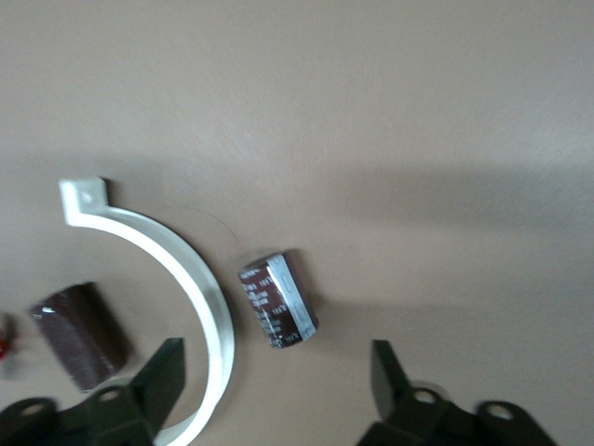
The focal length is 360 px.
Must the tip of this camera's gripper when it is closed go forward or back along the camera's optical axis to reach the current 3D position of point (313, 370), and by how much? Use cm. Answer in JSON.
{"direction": "forward", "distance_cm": 5.4}

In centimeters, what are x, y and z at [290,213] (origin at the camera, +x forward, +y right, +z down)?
(20.4, -0.5, -0.8)

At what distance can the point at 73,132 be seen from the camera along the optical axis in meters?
0.215

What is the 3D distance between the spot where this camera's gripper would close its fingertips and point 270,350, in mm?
58

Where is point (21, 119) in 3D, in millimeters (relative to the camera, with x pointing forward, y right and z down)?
(218, -170, -66)

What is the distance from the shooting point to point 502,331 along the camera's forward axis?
198 millimetres

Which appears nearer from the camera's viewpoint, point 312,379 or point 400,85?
point 400,85

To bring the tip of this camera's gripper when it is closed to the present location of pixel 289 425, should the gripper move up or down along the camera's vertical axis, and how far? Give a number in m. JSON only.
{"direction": "down", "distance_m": 0.064}

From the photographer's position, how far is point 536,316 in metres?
0.194

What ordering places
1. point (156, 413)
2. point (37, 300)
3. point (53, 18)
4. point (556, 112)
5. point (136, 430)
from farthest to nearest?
point (37, 300) > point (53, 18) > point (556, 112) > point (156, 413) > point (136, 430)

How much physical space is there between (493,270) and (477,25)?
0.411ft

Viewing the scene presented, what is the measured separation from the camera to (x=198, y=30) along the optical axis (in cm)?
19.5

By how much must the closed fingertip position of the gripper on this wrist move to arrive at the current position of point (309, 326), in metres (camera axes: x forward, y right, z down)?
(0.019, 0.015, -0.011)

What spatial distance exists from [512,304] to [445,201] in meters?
0.068

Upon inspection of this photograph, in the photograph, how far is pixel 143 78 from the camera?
0.203 metres

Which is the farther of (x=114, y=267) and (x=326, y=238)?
(x=114, y=267)

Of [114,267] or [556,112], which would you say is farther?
[114,267]

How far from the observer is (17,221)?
0.231 metres

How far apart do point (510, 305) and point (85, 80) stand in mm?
273

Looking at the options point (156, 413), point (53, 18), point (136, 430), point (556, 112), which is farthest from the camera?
point (53, 18)

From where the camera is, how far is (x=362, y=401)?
0.713 feet

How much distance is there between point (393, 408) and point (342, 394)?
12.5cm

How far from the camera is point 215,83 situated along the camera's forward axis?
0.198m

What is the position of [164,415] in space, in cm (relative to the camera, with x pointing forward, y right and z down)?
(13.2, -5.0, 7.0)

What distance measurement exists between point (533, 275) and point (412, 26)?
0.473 feet

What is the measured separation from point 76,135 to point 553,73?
0.262 m

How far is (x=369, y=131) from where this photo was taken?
191 millimetres
